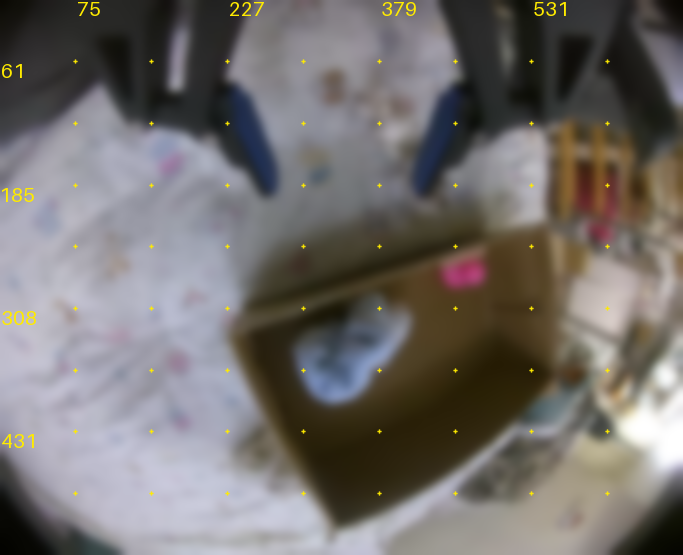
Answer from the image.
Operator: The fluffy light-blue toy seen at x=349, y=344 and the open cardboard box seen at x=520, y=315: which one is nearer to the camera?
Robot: fluffy light-blue toy
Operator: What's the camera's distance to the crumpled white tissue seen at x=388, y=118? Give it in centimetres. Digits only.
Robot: 15.4
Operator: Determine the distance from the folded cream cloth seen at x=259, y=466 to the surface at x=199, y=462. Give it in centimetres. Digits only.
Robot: 9.5
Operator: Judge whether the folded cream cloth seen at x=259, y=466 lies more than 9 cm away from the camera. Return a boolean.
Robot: True
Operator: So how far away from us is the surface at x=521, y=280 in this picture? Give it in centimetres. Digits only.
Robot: 24.7
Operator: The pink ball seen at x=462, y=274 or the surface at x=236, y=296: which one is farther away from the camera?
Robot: pink ball seen at x=462, y=274
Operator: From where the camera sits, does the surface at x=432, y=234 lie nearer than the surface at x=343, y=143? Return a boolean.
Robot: False
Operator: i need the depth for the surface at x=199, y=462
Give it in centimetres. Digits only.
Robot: 21.0
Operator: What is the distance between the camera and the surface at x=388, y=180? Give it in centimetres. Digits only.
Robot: 21.5
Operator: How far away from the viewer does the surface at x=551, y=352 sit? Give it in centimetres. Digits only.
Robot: 21.3
